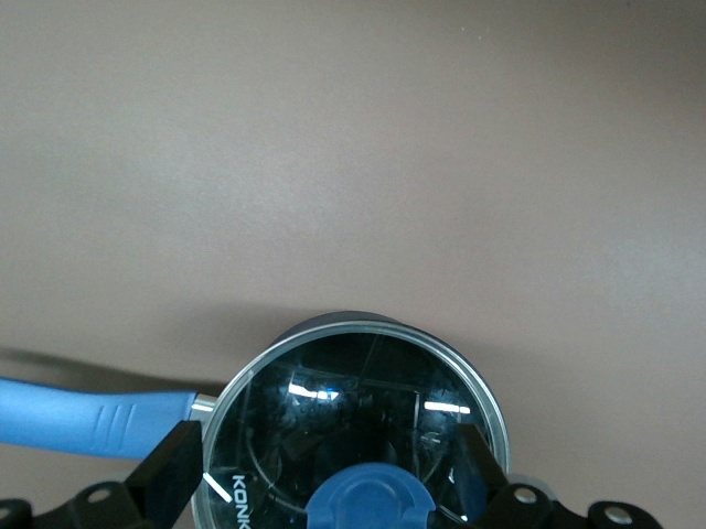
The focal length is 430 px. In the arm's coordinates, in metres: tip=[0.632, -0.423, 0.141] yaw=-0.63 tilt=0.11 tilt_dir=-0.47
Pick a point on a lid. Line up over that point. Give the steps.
Lid: pixel (353, 424)
Spot straight below the gripper: (325, 386)
Offset right in the picture ≈ 0.013 m
Offset up in the picture ≈ -0.019 m
Picture right, in the arm's axes = (cos(yaw), sin(yaw)) = (cos(-0.63), sin(-0.63)) = (0.808, -0.589)
Picture up, in the arm's axes = (-sin(yaw), cos(yaw)) = (0.589, 0.808)
Move = offset right × picture right + offset up × picture up = 0.013 × (0.808, -0.589) + (-0.019) × (0.589, 0.808) = (-0.001, -0.023) m
Target = tip + move = (0.632, -0.423) + (-0.001, -0.023) = (0.631, -0.446) m
Distance to move = √((-0.001)² + (-0.023)²) = 0.023 m
Lined up before the move (within 0.02 m)? 0.023 ≥ 0.02, so no
